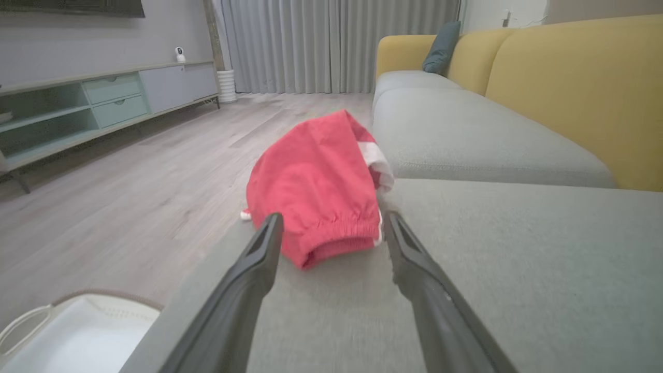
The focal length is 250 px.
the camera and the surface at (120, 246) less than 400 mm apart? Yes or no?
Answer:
No
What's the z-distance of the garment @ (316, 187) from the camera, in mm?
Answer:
Around 274 mm
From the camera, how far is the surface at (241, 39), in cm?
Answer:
Around 350.1 cm
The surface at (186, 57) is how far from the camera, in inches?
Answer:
Around 108.7 in
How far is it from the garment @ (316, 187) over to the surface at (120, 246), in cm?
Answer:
Around 99.6 cm
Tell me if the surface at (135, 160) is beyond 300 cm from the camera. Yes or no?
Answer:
No
